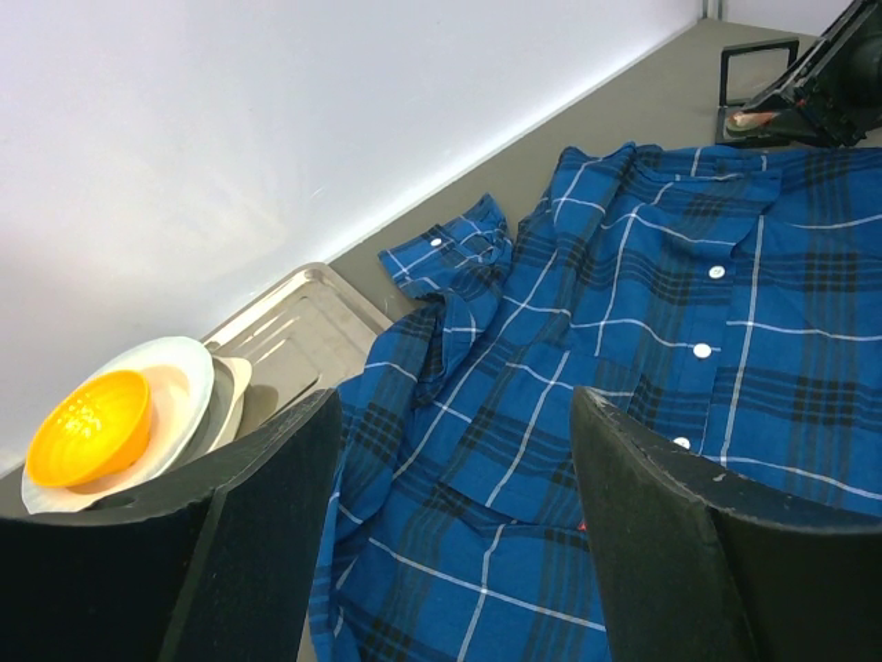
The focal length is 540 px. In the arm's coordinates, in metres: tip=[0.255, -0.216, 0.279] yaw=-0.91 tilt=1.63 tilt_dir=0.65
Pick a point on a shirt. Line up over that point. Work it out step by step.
Shirt: at (699, 286)
Where the gripper would land: (582, 641)
Error right in the picture ≈ 0.144 m
Error up in the picture ≈ 0.263 m
Picture right, in the arm's axes = (cos(yaw), sin(yaw)) = (cos(-0.91), sin(-0.91)) = (0.614, -0.790)
Picture up, in the arm's axes = (-sin(yaw), cos(yaw)) = (0.790, 0.614)
Move = error right · picture right + error up · picture up = 0.144 · (0.614, -0.790) + 0.263 · (0.790, 0.614) = (0.296, 0.048) m
Target = tip + move = (0.255, -0.216) + (0.296, 0.048) = (0.551, -0.168) m
Length of the move = √(0.296² + 0.048²) = 0.300 m
Lined up before the move (within 0.02 m)? 0.300 ≥ 0.02, so no
